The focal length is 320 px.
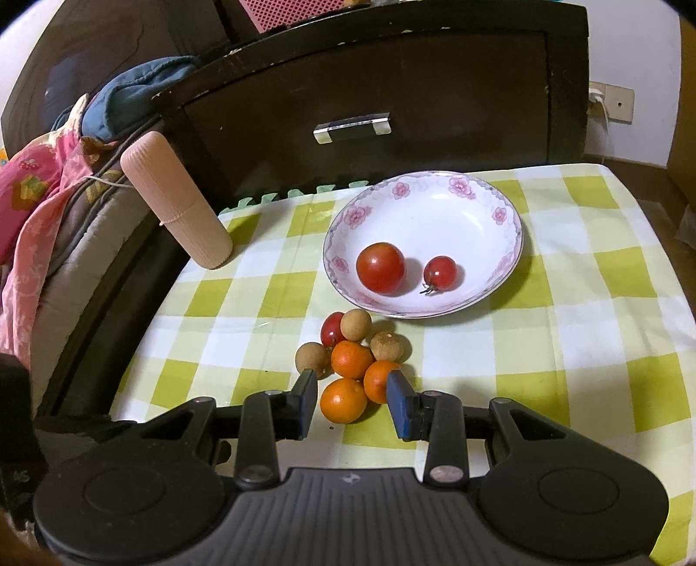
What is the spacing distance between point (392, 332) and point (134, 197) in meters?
0.39

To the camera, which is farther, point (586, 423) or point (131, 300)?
point (131, 300)

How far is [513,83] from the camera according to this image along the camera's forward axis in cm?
25.0

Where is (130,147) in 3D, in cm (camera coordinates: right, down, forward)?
(-23.9, -16.8, 26.0)

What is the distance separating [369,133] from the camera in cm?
33.4

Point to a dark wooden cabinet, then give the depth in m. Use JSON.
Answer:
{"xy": [391, 87], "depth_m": 0.295}

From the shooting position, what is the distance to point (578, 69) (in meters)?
0.20

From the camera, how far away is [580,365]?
7.87 inches

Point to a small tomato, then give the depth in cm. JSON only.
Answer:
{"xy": [331, 327], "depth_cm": 27.0}

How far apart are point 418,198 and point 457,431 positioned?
0.31m

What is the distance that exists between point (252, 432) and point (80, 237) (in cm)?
40.3

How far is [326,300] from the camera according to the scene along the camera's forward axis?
0.32m

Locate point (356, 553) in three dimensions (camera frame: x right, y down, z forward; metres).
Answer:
(0.001, 0.037, 0.038)

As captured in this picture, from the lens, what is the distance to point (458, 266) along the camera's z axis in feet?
0.93

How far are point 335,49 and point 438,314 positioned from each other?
0.959ft

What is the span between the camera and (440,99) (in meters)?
0.29

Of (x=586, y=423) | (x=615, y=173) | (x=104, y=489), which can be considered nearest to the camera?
(x=104, y=489)

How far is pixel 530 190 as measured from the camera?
30.7 centimetres

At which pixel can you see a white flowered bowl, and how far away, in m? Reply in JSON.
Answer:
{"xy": [435, 191], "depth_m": 0.331}

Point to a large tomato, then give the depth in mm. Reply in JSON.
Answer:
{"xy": [380, 268], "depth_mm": 268}

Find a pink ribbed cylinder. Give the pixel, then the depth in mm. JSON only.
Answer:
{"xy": [173, 200], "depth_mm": 307}
